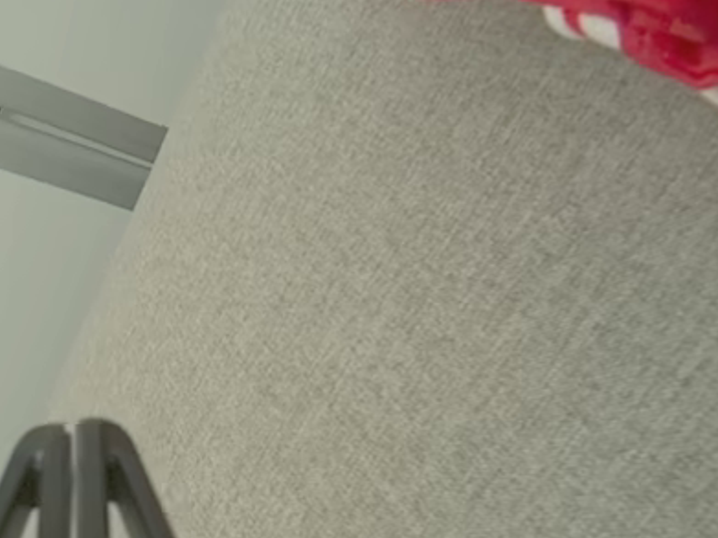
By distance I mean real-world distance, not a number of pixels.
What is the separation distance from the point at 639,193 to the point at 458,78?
6.8 centimetres

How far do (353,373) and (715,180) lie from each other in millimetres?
92

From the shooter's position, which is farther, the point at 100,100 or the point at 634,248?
the point at 100,100

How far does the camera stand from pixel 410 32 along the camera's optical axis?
10.81 inches

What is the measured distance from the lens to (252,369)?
28.2 centimetres

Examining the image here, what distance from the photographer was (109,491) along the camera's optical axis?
0.292ft

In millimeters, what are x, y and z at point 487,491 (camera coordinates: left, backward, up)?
(-25, -201, -46)

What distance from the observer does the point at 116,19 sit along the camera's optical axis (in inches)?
27.26

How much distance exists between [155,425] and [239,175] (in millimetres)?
95

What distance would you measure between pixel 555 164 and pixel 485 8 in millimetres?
55

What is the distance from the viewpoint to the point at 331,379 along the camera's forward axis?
25.0 centimetres

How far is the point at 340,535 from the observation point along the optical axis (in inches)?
8.95

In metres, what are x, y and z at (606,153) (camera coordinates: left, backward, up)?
(-0.046, -0.208, 0.022)

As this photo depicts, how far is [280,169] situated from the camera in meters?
0.309

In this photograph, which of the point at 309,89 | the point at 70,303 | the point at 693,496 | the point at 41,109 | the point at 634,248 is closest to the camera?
the point at 693,496

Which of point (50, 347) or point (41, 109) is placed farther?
point (50, 347)

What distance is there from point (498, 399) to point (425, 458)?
0.072 ft

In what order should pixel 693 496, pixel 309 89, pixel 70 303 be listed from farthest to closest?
pixel 70 303 > pixel 309 89 > pixel 693 496

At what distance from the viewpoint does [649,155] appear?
20.0 cm

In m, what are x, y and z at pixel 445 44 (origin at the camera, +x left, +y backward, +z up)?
(-0.020, -0.260, 0.056)

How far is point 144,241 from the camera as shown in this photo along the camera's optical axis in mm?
405

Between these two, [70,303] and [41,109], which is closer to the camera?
[41,109]

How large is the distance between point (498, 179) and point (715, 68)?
0.070m
